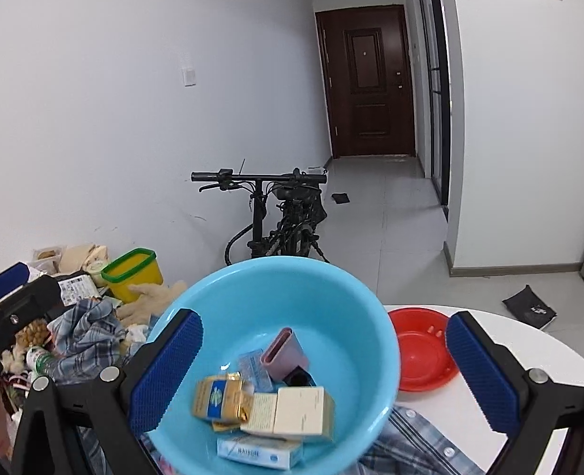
Measured from the camera, the farther of the red dish at (423, 356) and the plaid shirt at (417, 455) is the red dish.
Seen from the camera, the pale blue box at (258, 452) lies at a depth of 25.3cm.
The round white table at (517, 337) lies at roughly 35.5cm from the camera.
As far as I can tell, the cream box at (301, 414) is 27.9cm from the camera.
The camera is separated from the light blue basin at (275, 262) by 40.2cm.
